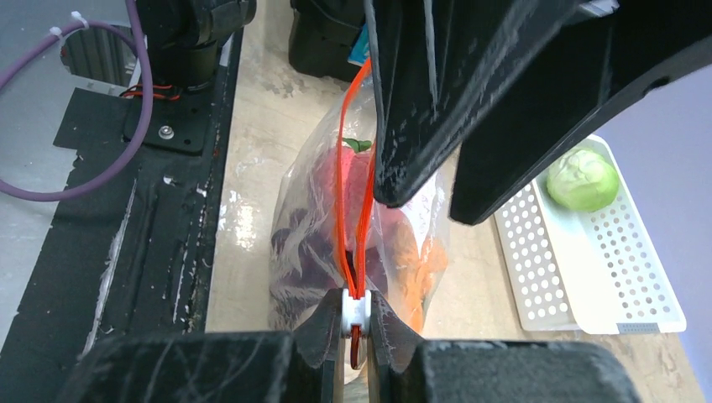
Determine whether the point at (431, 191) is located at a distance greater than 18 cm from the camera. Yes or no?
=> Yes
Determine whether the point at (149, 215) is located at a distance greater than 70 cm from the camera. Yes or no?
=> No
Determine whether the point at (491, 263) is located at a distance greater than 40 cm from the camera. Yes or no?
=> Yes
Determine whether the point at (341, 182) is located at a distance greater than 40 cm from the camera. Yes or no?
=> No
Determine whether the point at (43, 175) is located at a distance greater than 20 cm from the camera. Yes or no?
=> Yes
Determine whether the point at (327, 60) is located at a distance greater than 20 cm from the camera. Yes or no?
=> Yes
